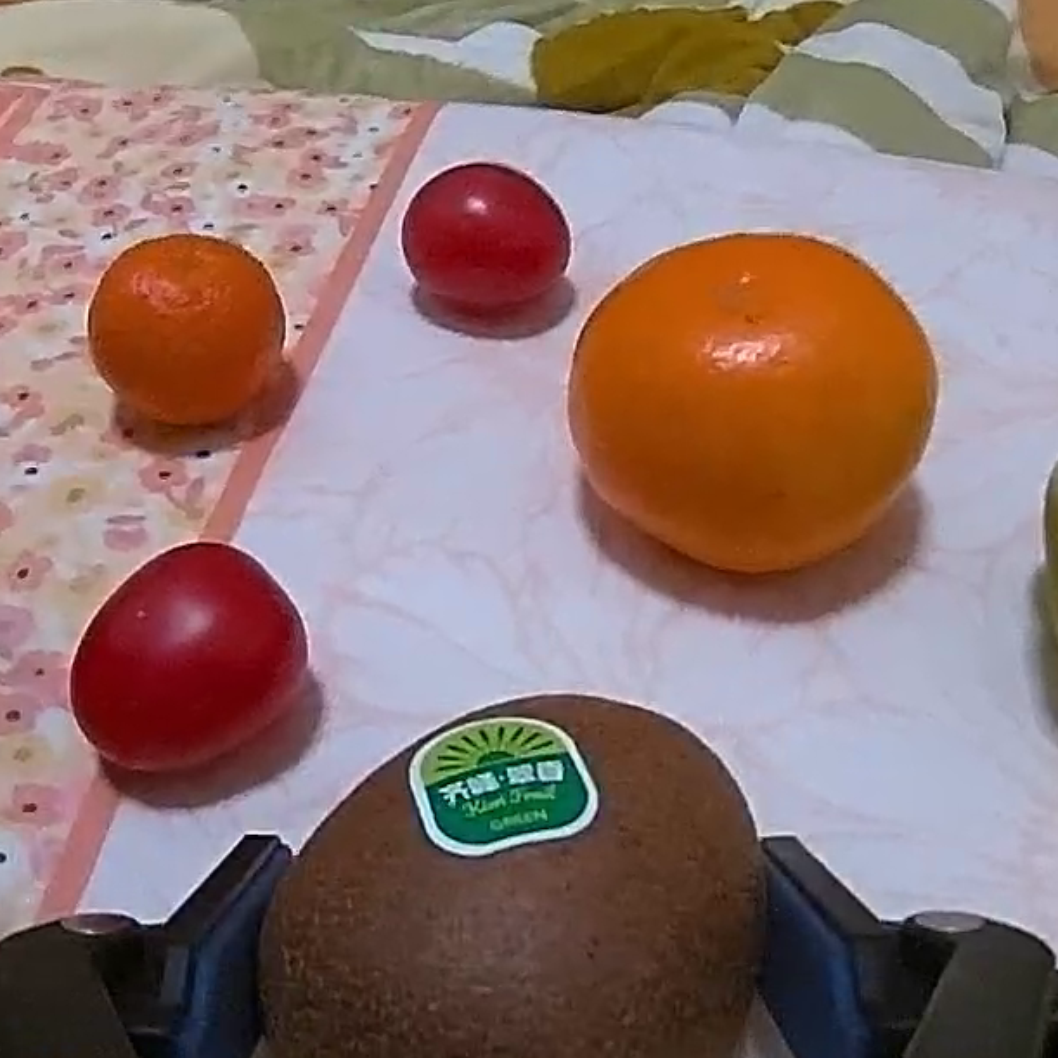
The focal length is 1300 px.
If someone viewed this photo upside down, would the small mandarin seen at (187, 328) look lower than the brown kiwi to them?
yes
If this photo were flipped top-to-bottom, which side of the small mandarin seen at (187, 328) would the brown kiwi be on: left or right?
right
Pulling a blind down over this picture from the top, which disappears first: the small mandarin seen at (187, 328) or the brown kiwi?
the small mandarin
If x increases rightward in the image, is the image x of the brown kiwi minus the image x of the small mandarin seen at (187, 328) positive or negative?
positive
Is `depth(the brown kiwi) - depth(the small mandarin seen at (187, 328))` negative or positive?
negative
